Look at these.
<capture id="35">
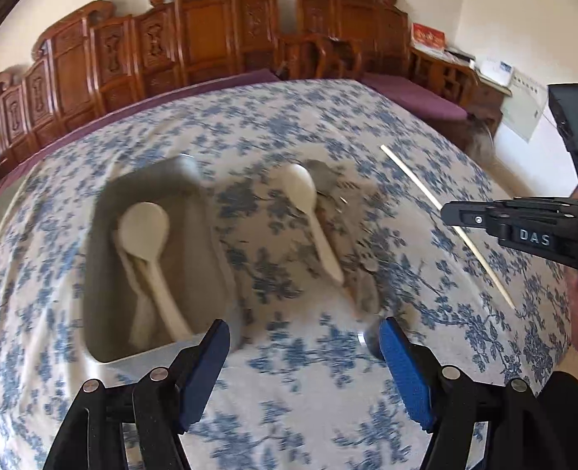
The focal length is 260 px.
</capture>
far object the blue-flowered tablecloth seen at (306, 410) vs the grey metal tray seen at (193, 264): the grey metal tray
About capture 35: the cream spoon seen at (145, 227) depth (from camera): 0.235 m
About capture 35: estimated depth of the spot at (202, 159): 0.351 m
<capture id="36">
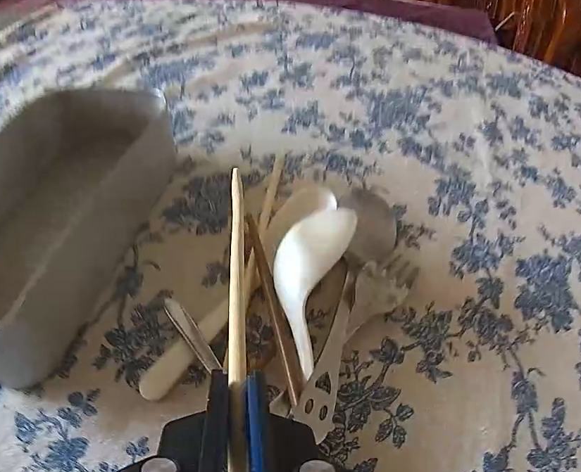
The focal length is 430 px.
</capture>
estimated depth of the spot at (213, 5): 0.596 m
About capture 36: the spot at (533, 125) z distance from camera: 0.396 m
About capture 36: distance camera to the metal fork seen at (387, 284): 0.227 m
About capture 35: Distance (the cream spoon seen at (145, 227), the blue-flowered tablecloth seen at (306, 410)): 0.224 m
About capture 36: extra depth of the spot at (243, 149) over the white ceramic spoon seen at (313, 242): 0.118 m
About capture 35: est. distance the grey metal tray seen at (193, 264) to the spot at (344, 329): 0.149 m
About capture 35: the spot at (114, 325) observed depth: 0.180 m
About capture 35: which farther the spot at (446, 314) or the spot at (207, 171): the spot at (207, 171)
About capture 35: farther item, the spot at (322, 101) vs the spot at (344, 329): the spot at (322, 101)
